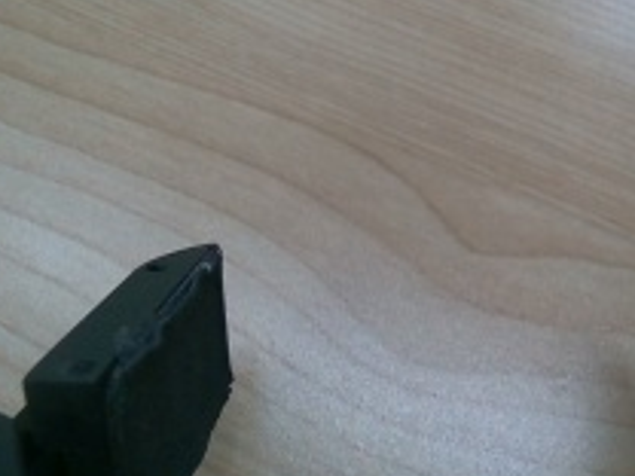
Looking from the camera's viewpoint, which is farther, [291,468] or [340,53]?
[340,53]

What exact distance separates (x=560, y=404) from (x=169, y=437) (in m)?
0.066

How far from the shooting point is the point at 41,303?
12.2 centimetres

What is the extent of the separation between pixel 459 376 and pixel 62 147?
0.291 ft

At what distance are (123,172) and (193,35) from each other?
0.123 ft

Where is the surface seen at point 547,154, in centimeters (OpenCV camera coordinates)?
(4.8, -1.7, 13.2)

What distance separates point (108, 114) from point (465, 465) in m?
0.098

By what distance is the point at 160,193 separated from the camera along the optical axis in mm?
132

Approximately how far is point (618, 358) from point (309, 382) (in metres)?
0.054

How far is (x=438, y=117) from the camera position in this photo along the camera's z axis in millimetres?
137

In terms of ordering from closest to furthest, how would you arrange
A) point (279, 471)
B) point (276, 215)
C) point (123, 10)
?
point (279, 471) < point (276, 215) < point (123, 10)

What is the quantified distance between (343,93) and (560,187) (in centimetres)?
4.9

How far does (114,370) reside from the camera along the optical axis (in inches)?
2.64

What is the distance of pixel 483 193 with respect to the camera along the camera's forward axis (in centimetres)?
12.8

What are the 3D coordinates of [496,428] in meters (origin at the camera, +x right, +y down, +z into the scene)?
(0.030, 0.032, 0.107)

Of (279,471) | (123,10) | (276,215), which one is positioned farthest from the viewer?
(123,10)

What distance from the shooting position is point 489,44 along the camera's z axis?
0.147m

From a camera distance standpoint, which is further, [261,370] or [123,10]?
[123,10]

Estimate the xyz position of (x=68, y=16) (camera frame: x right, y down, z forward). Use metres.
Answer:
(-0.054, -0.049, 0.155)

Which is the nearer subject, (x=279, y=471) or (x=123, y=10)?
(x=279, y=471)

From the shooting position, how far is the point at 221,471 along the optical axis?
107mm

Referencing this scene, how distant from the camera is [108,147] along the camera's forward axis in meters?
0.138

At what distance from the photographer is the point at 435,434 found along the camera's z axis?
0.350 feet
